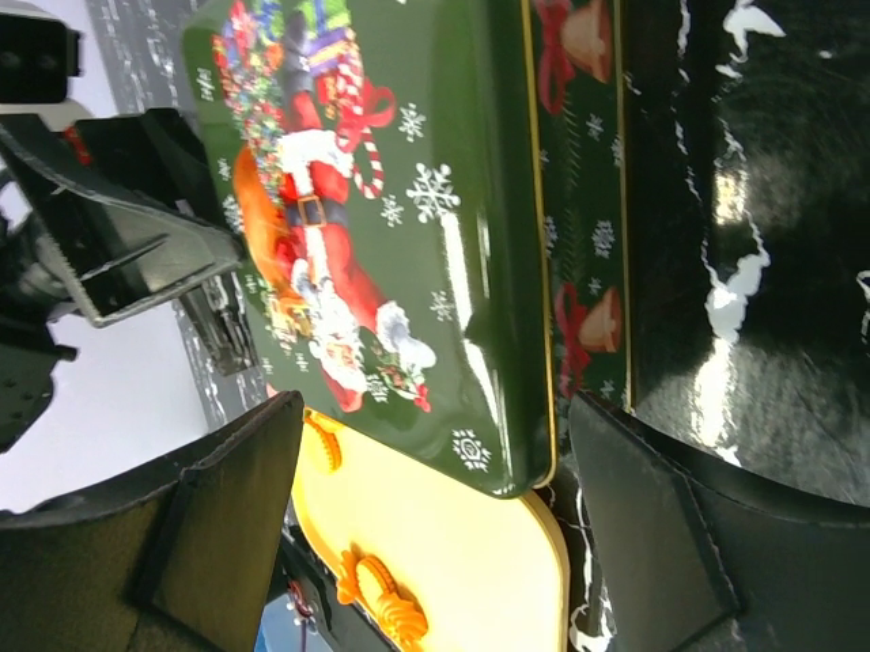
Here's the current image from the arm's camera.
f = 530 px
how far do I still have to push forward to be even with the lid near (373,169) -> Around 5.2 cm to go.
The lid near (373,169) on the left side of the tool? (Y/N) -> Y
